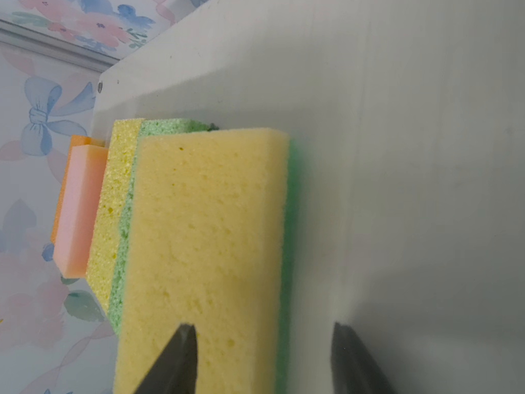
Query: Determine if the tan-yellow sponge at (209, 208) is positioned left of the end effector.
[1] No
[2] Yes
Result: 2
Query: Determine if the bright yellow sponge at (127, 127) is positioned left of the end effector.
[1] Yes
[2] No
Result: 1
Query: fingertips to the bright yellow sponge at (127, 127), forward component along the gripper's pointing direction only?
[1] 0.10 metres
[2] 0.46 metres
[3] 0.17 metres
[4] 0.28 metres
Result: 3
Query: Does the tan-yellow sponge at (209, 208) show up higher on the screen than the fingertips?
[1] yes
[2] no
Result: 1
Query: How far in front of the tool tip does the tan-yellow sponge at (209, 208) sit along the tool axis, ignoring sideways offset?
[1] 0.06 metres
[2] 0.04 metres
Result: 2
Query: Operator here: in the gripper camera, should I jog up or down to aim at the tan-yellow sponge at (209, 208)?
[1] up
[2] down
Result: 1
